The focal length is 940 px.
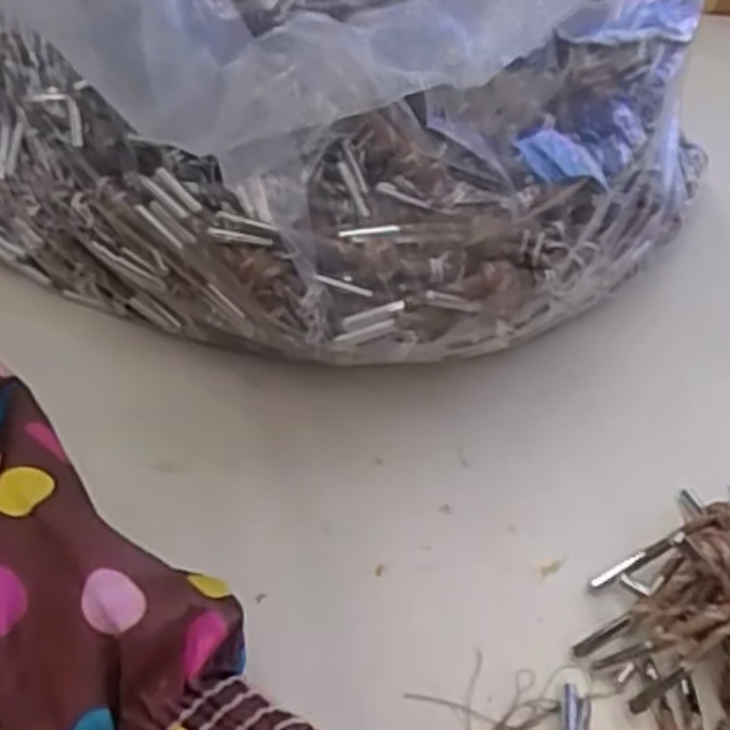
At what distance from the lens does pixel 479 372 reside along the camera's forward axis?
16.79 inches

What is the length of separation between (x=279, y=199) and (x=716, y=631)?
213mm

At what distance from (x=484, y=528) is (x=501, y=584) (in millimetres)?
26

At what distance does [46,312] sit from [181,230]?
11.5 cm

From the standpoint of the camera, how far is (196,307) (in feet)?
1.276

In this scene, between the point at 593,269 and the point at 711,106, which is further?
the point at 711,106

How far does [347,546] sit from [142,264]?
0.143 m

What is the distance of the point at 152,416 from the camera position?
1.341 ft

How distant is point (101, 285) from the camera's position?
42.6cm

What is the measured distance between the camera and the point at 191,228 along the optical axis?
0.374m

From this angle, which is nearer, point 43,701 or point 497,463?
point 43,701

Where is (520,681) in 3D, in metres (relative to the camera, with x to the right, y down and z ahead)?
(0.053, 0.107, 0.322)

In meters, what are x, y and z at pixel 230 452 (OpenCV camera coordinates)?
(-0.054, 0.035, 0.393)

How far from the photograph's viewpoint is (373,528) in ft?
1.212

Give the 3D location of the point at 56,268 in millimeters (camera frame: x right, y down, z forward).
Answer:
(-138, -44, 435)

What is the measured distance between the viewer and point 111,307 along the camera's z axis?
434 millimetres

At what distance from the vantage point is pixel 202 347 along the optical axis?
0.431 meters

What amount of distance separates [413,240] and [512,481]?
10.8cm

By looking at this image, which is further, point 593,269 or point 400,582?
point 593,269

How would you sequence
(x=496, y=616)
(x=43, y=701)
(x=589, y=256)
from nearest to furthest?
(x=43, y=701) → (x=496, y=616) → (x=589, y=256)

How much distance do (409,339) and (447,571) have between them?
0.290ft

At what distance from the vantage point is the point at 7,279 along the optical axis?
1.527 feet

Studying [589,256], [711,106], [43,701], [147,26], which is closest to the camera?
[43,701]
